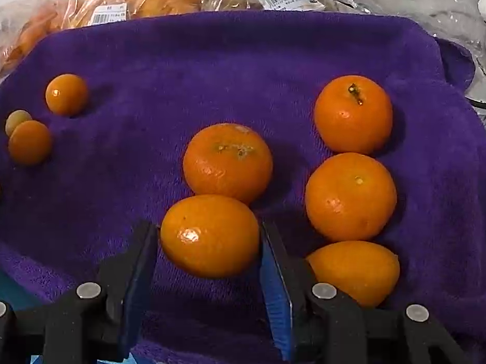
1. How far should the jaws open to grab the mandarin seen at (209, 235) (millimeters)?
approx. 34 mm
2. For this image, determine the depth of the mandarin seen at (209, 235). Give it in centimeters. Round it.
approx. 10 cm
